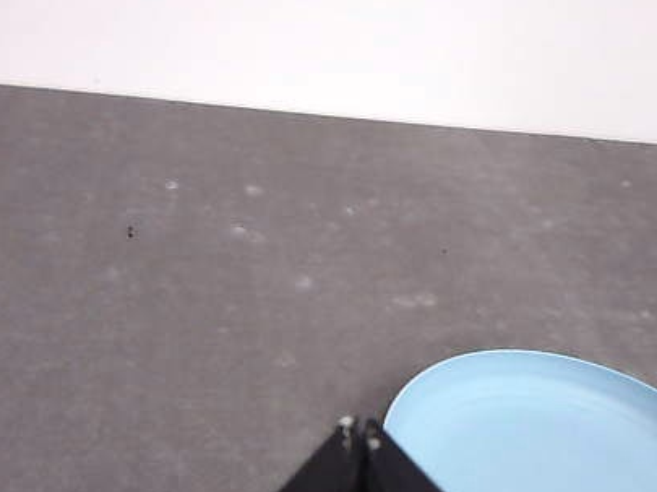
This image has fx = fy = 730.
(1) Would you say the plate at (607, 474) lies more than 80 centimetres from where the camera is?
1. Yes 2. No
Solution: 2. No
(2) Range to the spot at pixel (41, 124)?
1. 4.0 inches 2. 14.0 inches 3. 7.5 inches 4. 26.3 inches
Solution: 4. 26.3 inches
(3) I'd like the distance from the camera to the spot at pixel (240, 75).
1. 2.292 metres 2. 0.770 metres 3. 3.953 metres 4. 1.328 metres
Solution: 2. 0.770 metres
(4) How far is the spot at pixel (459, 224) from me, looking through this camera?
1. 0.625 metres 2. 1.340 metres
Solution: 1. 0.625 metres
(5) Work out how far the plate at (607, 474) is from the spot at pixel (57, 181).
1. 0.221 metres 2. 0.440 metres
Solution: 2. 0.440 metres
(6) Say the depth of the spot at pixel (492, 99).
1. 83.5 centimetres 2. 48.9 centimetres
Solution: 1. 83.5 centimetres
